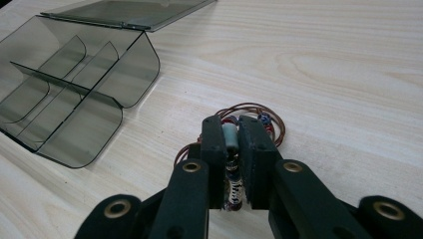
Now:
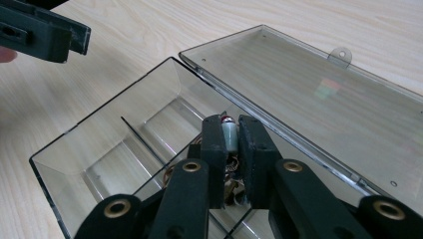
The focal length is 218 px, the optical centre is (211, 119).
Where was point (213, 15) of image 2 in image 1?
out of view
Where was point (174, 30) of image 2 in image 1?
hidden
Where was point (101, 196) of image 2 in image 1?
[7, 114]
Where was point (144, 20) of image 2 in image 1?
hidden
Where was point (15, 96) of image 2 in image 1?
out of view
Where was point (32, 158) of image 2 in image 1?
out of view
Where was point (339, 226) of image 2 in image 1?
on the gripper
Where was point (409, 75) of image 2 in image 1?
out of view
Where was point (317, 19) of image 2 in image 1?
out of view
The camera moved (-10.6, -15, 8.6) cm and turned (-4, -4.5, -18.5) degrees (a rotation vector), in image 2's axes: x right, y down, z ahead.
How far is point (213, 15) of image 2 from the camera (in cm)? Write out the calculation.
In image 1: out of view, so can't triangulate
Estimated depth ≈ 27.6 cm
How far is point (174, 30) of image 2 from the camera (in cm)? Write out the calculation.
In image 1: hidden, so can't triangulate
Estimated depth ≈ 26.9 cm
